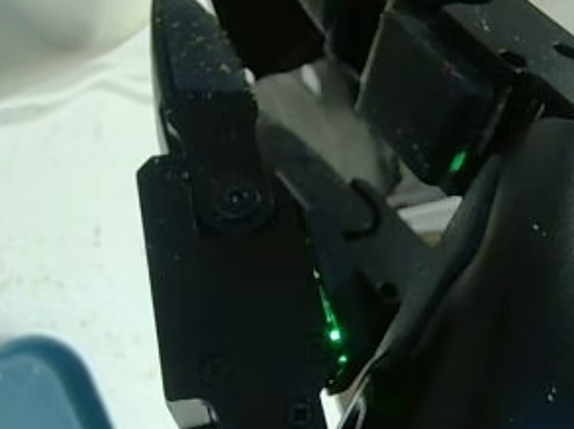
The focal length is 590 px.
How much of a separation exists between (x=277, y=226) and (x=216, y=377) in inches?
0.88

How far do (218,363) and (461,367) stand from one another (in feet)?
0.101

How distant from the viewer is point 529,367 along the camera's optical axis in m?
0.054

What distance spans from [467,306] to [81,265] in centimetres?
28.5

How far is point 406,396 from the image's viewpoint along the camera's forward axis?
0.202 feet

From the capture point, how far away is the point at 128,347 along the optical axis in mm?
340

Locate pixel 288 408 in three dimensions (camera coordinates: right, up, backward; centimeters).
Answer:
(0.0, -2.4, -7.1)

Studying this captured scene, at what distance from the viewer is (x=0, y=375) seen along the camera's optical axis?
0.255m

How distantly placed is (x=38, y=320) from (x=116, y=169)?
11.0 centimetres

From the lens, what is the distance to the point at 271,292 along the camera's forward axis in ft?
0.255

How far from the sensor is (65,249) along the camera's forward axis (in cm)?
30.8

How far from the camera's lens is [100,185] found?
344 millimetres

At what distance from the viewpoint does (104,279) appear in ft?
1.091

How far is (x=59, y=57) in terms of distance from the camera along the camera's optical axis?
11.5cm

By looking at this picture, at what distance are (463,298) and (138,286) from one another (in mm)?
317

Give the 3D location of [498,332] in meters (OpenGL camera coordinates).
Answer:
(0.021, -0.012, -0.057)

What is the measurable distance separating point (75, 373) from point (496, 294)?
10.56 inches

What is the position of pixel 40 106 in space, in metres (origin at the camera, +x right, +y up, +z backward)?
(-0.123, 0.054, -0.314)
